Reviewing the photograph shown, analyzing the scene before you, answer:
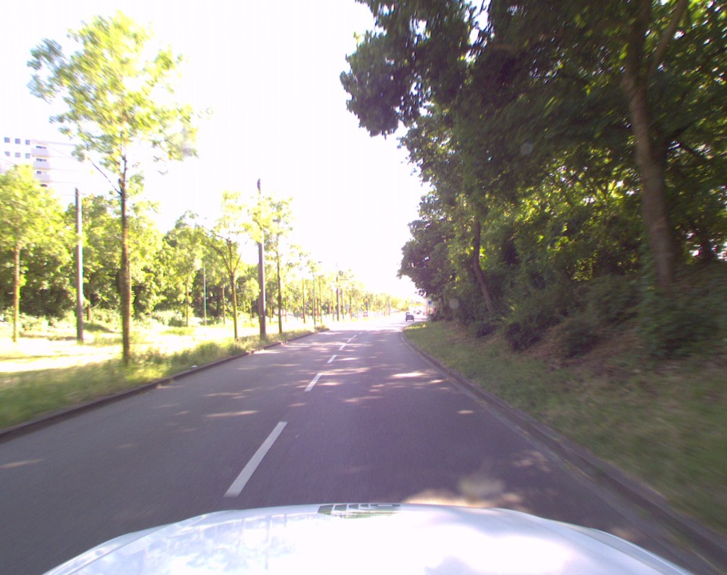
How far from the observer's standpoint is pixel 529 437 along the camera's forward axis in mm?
6177

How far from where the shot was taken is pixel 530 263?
20912 mm

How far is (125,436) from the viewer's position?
6256 millimetres

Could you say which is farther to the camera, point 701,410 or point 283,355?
point 283,355

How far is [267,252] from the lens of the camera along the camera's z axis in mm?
30516

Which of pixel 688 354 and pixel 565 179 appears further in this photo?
pixel 565 179

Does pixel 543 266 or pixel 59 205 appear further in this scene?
pixel 59 205

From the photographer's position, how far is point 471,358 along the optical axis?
13525 millimetres

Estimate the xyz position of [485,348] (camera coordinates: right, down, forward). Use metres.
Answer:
(3.75, 1.87, 15.50)

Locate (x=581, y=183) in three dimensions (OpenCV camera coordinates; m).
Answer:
(3.88, -1.82, 9.19)

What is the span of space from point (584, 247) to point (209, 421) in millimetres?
14700

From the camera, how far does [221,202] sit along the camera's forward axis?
2098 cm

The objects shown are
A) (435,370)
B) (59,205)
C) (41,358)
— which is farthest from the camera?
(59,205)

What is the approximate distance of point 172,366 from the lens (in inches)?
478

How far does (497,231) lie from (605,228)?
860 cm

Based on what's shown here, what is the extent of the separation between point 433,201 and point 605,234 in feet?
19.9

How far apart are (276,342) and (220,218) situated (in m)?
6.62

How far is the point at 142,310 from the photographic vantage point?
6198 cm

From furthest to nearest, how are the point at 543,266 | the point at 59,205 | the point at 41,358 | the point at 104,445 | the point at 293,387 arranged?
the point at 59,205, the point at 543,266, the point at 41,358, the point at 293,387, the point at 104,445

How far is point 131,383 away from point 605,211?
14.9 metres

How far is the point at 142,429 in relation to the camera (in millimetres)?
6636

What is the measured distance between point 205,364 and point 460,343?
970cm

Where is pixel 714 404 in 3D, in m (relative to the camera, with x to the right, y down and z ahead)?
(3.61, 1.19, 5.22)
